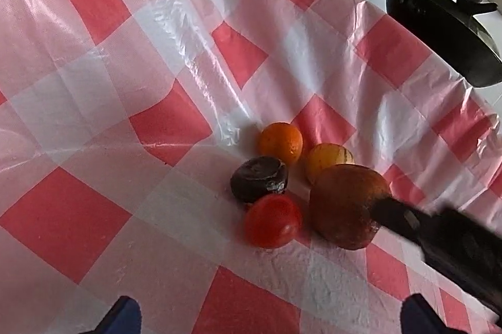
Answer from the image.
Q1. Suppose the planner flips the frame vertically. Which side, right or left, holds the large brown-red fruit at <345, 204>?
(A) left
(B) right
A1. (B) right

Q2. Which way, right or left, is the wrong direction to pan the camera to centre the red-and-white checked cloth at <67, 211>?
(A) left
(B) right
A2. (B) right

Q3. If the camera had to face away from the black frying pan at <452, 26>, which way would it rotate, left or right?
(A) right
(B) left
A3. (B) left

